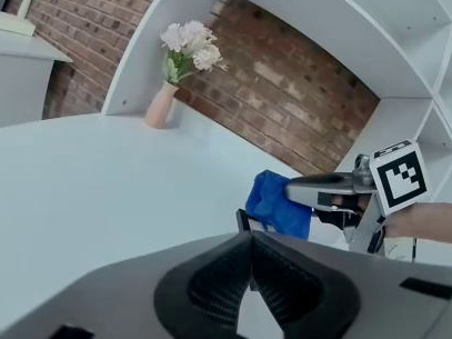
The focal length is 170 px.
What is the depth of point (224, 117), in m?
0.633
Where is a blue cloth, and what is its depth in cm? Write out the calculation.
Pixel: (267, 203)
Edge pixels: (250, 193), (310, 215)
Span in pixels = √((310 − 250)² + (215 − 193)²) = 64 px
Actual span ≈ 9.8 cm
Distance from the camera = focal length × actual span ÷ span in pixels = 170 × 9.8 ÷ 64 = 26.0 cm
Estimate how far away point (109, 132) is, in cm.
28.2
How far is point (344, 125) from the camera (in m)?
0.650
